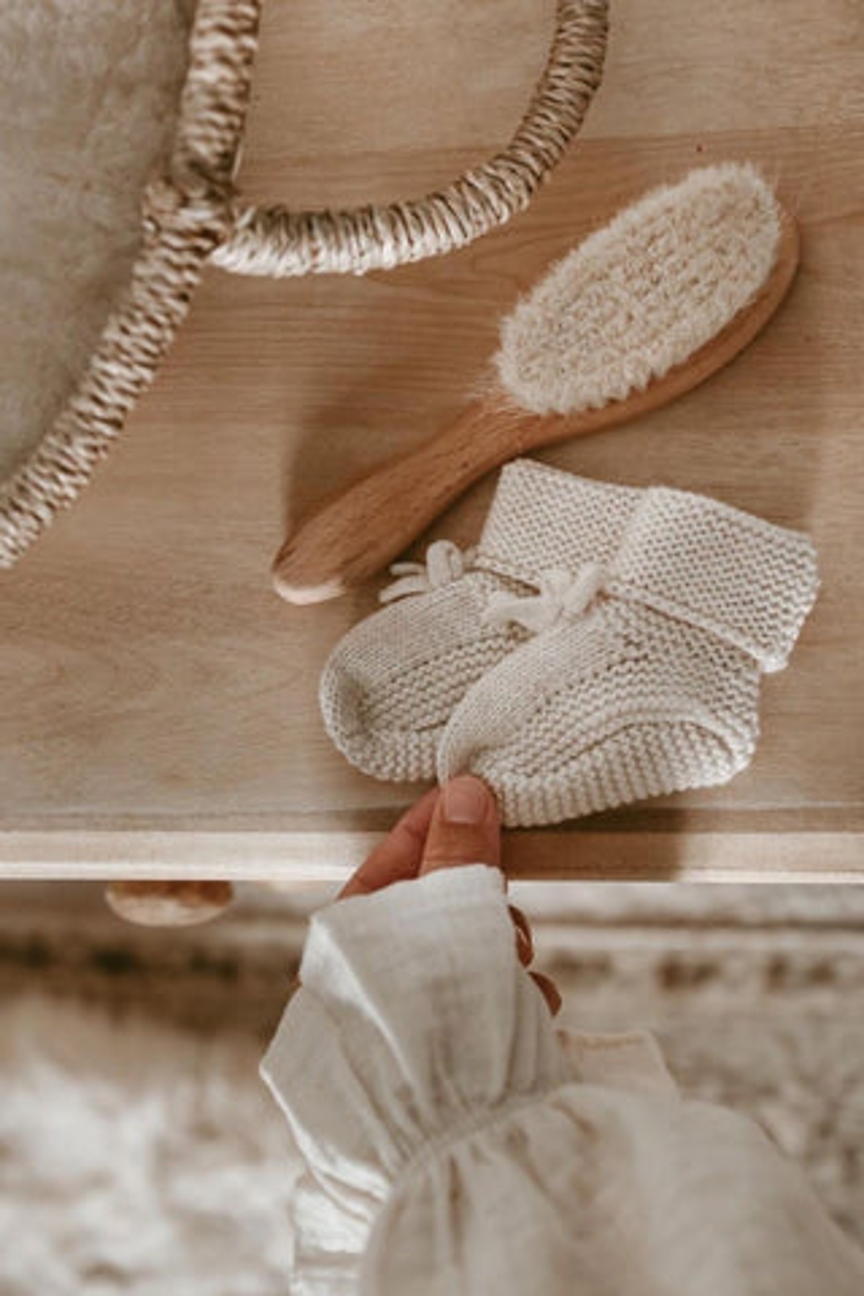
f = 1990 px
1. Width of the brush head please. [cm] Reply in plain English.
I'd put it at 3 centimetres.
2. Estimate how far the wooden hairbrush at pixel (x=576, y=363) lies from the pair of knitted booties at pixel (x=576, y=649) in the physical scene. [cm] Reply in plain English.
roughly 7 centimetres
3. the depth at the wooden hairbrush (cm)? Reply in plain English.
Roughly 45 centimetres from the viewpoint.
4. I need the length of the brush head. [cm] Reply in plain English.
Roughly 7 centimetres at its longest.
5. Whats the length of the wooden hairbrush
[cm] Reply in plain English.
Roughly 14 centimetres.
